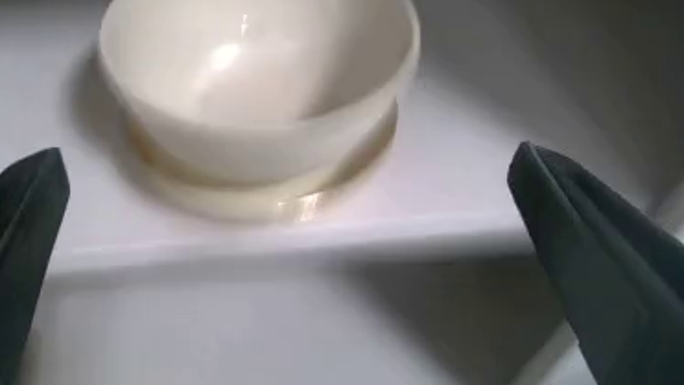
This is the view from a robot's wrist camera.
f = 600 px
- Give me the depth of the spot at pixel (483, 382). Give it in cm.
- 58.4 centimetres
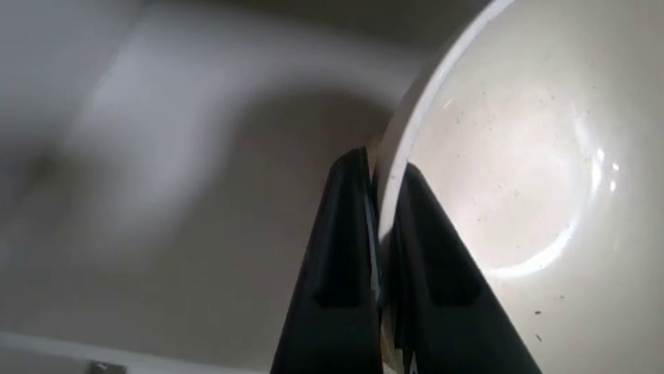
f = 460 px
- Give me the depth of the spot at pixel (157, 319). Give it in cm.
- 21.3 centimetres
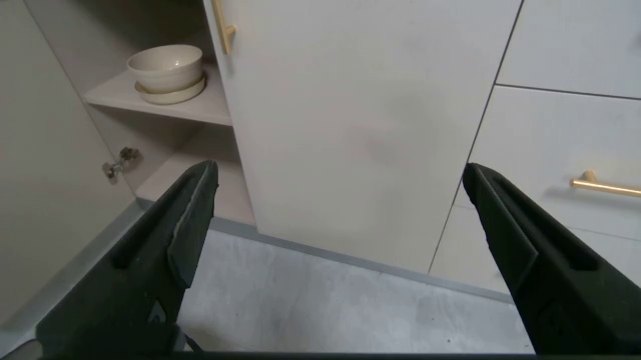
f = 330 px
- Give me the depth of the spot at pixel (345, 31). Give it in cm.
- 43.0 centimetres
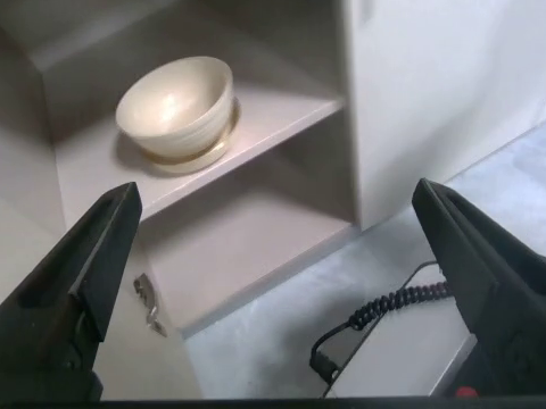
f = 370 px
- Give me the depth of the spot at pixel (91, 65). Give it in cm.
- 68.7 centimetres
